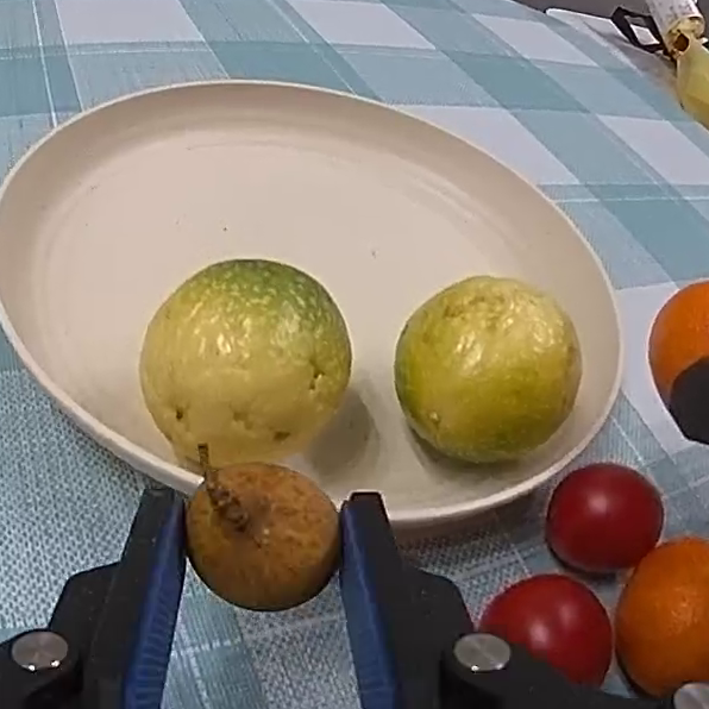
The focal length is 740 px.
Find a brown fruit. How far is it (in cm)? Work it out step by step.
Pixel: (264, 537)
Endpoints: (252, 610), (271, 463)
Size in pixels = sqrt((271 - 252)**2 + (610 - 463)**2) = 148 px
Real size ~ 2.4 cm
Depth = focal length * real size / size in pixels = 740 * 2.4 / 148 = 12.0 cm
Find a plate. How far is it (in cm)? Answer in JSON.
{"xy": [92, 243], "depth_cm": 23.1}
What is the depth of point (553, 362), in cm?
16.4
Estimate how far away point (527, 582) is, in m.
0.147
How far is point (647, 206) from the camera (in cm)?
33.3
